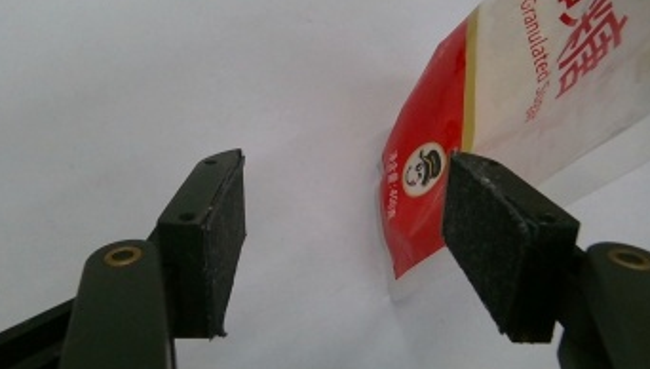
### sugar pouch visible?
Yes

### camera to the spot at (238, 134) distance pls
~18.9 centimeters

